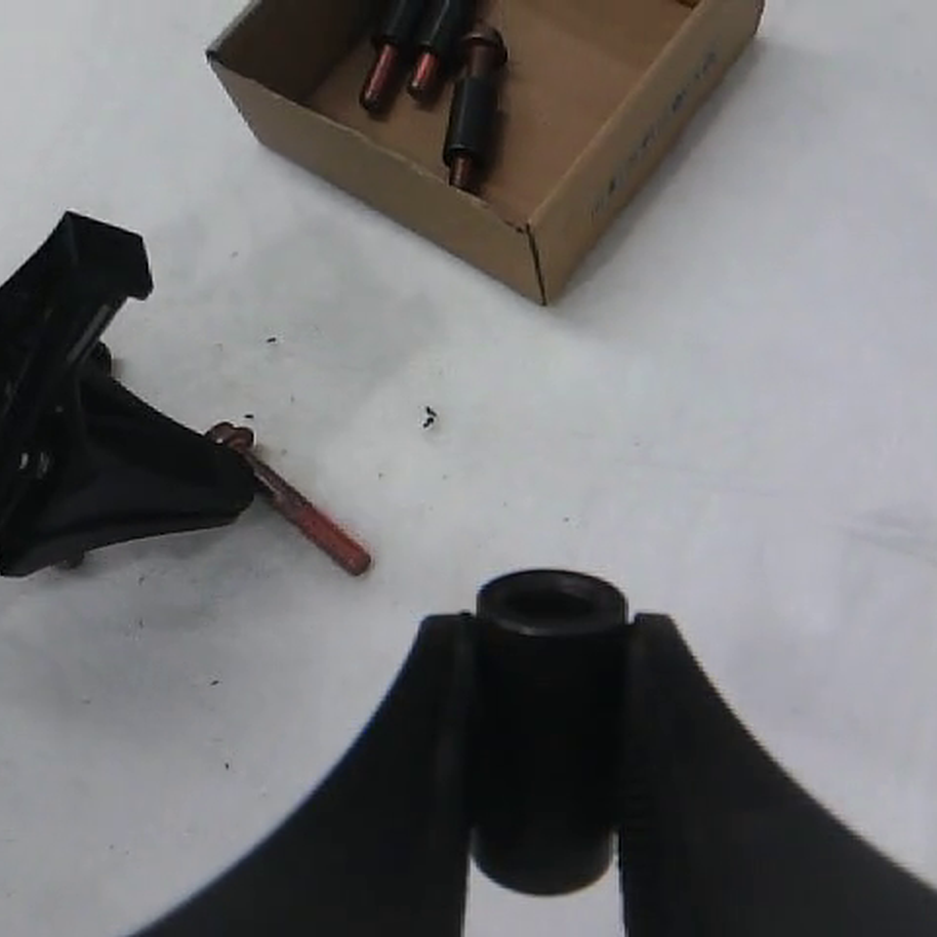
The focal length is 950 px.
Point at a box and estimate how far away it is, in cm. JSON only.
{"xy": [633, 159], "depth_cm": 35.6}
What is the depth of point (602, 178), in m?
0.340
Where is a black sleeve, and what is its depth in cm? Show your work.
Position in the image: (545, 764)
Endpoints: (541, 895), (554, 571)
Size in pixels = sqrt((554 - 541)^2 + (895 - 571)^2) = 324 px
Real size: about 3.6 cm
Distance from the camera = focal length * real size / size in pixels = 950 * 3.6 / 324 = 10.6 cm
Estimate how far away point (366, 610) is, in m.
0.329
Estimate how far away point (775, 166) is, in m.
0.377
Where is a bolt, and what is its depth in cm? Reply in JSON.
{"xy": [311, 529], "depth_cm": 33.4}
